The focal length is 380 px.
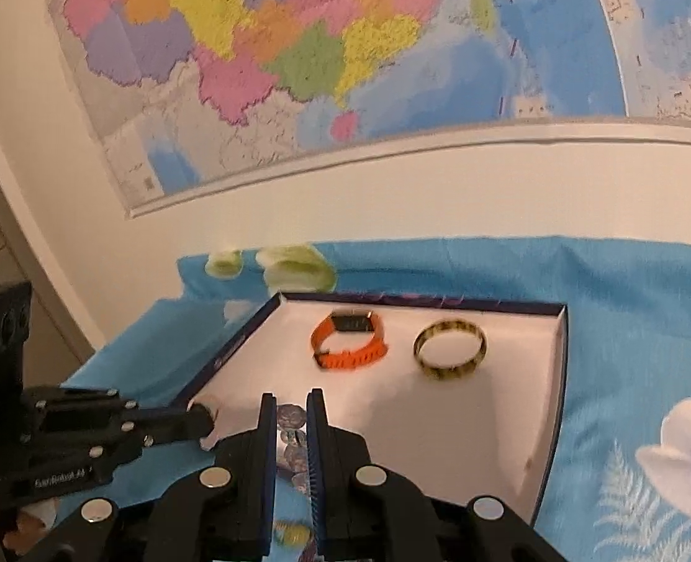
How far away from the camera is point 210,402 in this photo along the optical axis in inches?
12.49

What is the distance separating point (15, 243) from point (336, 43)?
4.217ft

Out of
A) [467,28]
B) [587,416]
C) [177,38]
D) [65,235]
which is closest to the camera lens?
[587,416]

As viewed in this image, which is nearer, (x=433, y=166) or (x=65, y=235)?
(x=433, y=166)

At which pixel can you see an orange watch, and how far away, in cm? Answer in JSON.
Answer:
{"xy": [346, 348], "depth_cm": 34.4}

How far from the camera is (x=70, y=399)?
0.184 m

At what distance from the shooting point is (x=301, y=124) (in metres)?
0.393

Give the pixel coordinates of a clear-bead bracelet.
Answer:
(291, 440)

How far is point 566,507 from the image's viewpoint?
0.533 ft

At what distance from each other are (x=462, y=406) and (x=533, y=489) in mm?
84

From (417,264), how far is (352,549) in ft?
1.134

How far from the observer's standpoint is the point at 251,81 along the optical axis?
0.384 m

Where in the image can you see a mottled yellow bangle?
[449, 348]

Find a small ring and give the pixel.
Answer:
(291, 534)

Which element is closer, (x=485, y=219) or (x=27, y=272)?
(x=485, y=219)

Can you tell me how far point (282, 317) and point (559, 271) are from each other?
0.291m

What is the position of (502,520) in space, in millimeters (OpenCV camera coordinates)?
(34, 47, 62)

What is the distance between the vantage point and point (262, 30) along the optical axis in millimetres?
338

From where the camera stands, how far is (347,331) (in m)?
0.364

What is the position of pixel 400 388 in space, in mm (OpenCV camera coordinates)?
(44, 82, 285)

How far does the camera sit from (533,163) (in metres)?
0.304

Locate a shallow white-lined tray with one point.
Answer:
(550, 428)
